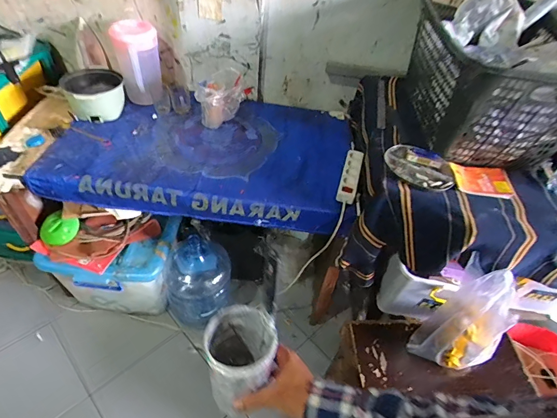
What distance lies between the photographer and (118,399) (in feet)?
5.00

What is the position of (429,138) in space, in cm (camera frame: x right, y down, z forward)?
(48.5, -22.7, 113.1)

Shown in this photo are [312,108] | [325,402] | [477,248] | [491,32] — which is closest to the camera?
[325,402]

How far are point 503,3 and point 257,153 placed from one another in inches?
40.96

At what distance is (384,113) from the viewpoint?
4.151 ft

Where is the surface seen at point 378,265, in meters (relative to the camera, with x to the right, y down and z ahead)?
(0.352, 0.198, 1.244)

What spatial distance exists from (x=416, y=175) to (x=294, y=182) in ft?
1.30

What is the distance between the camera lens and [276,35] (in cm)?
140.2

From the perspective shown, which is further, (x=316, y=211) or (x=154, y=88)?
(x=154, y=88)

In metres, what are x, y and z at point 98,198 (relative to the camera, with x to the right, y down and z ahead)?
(-0.583, -0.033, 1.145)

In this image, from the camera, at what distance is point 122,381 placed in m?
1.60

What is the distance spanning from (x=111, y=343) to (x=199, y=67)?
4.330 ft

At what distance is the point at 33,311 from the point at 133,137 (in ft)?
3.93

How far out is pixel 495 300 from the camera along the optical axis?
0.94 m

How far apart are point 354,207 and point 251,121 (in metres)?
0.56

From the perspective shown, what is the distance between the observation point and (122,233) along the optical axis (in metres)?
1.43

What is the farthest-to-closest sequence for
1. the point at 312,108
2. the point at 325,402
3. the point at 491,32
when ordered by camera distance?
the point at 312,108
the point at 491,32
the point at 325,402

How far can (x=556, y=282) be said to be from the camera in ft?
3.60

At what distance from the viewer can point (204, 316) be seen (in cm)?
158.6

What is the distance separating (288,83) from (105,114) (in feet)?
2.48

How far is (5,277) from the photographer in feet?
5.81

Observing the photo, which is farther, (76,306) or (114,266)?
(76,306)

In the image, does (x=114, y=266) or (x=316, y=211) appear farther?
(x=114, y=266)
